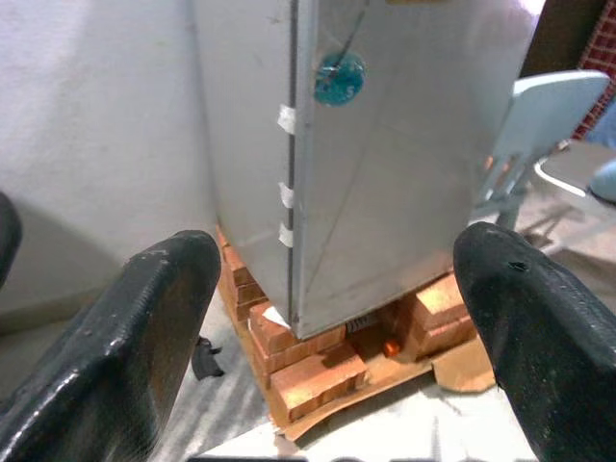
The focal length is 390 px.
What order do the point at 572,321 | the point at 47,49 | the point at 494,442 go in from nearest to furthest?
the point at 572,321 → the point at 47,49 → the point at 494,442

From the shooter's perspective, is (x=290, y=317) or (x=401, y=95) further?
(x=290, y=317)

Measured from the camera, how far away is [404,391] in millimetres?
908

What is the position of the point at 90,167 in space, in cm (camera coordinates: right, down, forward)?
(-48.2, -13.8, 84.8)

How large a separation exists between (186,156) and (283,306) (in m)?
0.45

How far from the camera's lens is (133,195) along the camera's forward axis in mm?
928

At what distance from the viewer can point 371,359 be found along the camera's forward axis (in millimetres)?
958

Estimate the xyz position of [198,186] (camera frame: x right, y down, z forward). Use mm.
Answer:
(-291, -115, 1002)

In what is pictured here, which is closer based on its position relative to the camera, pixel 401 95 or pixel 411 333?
pixel 401 95

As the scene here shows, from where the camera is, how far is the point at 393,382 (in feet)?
2.80

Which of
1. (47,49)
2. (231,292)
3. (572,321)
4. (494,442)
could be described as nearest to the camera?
(572,321)

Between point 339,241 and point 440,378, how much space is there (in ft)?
1.51

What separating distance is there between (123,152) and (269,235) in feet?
1.39

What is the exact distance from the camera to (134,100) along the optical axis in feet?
2.69

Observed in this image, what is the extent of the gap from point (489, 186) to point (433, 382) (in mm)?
513

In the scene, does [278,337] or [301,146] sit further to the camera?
[278,337]

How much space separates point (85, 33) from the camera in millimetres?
712

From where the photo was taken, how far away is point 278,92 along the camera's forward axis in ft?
1.64

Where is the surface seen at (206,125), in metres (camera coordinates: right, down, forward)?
(-0.249, -0.249, 0.920)

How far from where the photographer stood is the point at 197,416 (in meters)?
0.85

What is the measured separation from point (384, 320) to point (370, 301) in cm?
24.5

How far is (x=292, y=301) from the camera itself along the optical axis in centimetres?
71.2

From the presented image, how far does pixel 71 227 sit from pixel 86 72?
351 mm
